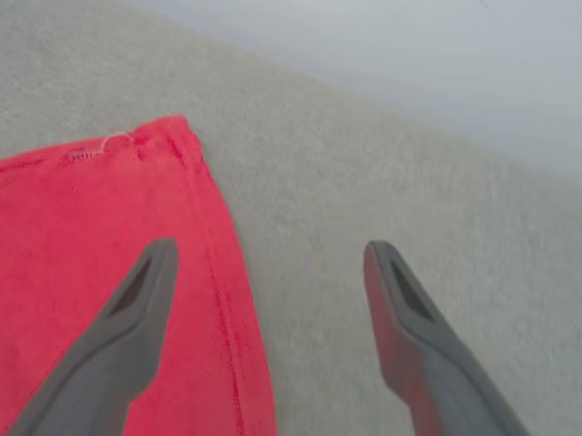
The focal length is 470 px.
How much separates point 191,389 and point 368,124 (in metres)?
0.211

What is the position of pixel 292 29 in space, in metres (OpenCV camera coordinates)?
(0.002, -0.198, 0.483)

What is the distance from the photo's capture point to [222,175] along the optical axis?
288 millimetres

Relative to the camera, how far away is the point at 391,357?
0.089m

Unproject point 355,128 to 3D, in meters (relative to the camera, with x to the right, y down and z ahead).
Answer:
(0.046, -0.063, 0.334)

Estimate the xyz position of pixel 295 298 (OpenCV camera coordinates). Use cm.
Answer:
(0.2, 4.2, 25.7)

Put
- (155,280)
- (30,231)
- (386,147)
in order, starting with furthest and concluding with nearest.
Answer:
(386,147) → (30,231) → (155,280)

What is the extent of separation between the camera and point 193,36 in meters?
0.358

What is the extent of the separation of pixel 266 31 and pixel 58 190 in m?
0.317

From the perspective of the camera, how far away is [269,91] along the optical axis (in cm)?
34.0

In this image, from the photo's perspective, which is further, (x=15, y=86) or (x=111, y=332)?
(x=15, y=86)

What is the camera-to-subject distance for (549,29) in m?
0.395

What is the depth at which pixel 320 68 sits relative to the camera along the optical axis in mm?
514

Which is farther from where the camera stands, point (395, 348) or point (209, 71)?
point (209, 71)

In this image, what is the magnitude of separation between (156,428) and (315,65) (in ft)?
1.322

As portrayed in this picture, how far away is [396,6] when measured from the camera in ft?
1.395

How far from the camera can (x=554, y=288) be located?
11.58 inches

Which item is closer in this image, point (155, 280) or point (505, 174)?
point (155, 280)

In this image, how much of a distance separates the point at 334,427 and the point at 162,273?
169mm

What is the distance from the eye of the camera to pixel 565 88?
0.436m

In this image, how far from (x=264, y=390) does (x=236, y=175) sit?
0.123m

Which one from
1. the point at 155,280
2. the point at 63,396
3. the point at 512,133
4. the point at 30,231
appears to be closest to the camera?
the point at 63,396

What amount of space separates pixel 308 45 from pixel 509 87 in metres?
0.202
